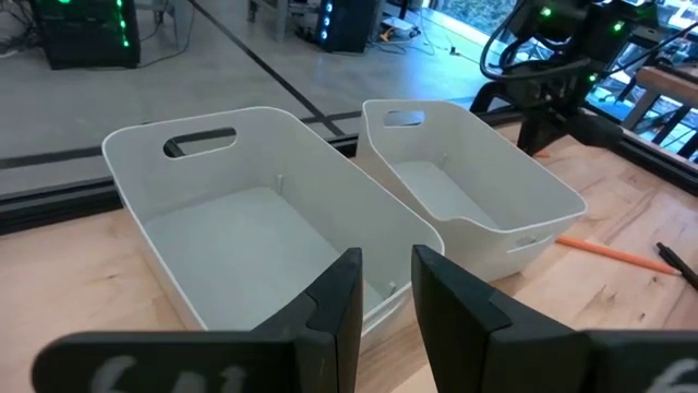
Query: Which way, and how far, should the hand shift sideways to be centered on the orange pencil at <578, 243>? Tell me briefly.
Result: Maybe 23.8cm right.
Query: Is the gripper to the left of the white bin at <500, 207> in the image? True or false?
Result: true
Query: I need the approach-axis distance from the fingertips to the orange pencil at <578, 243>. Tell me briefly.
Result: 25.2cm.
